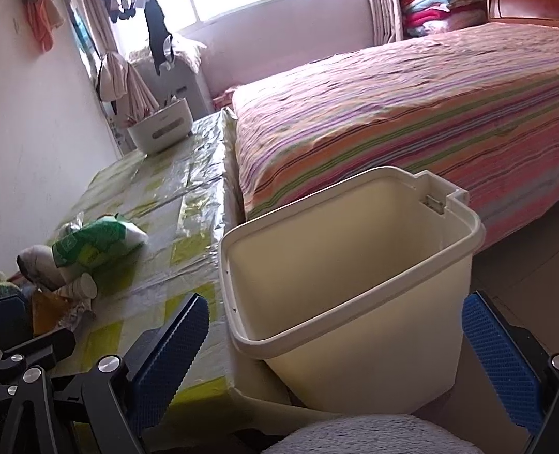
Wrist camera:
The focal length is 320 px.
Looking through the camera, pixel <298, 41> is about 2564 millimetres away.
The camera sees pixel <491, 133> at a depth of 499 millimetres.
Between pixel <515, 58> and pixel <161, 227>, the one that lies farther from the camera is pixel <515, 58>.
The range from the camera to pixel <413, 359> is 273 millimetres.
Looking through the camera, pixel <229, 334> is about 232 millimetres away.
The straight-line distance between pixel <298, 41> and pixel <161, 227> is 2725 millimetres.
